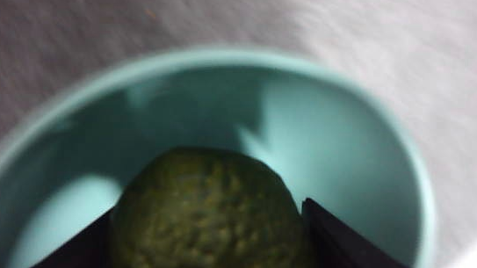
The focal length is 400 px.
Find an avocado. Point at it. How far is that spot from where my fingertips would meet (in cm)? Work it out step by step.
Where the fingertips would meet: at (221, 211), depth ≈ 12.3 cm
Avocado: at (210, 246), depth ≈ 8.4 cm
Forward = object depth - fingertip depth = 8.4 - 12.3 = -3.9 cm
Right of the fingertips ≈ -0.3 cm
Down from the fingertips ≈ -0.2 cm
Straight-line distance = sqrt(forward^2 + right^2 + down^2) = sqrt((-3.9)^2 + (-0.3)^2 + (-0.2)^2) = 3.9 cm
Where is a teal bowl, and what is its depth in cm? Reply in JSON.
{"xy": [263, 104], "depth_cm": 15.1}
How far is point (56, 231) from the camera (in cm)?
14.9
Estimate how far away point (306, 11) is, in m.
0.147
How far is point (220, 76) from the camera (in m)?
0.146
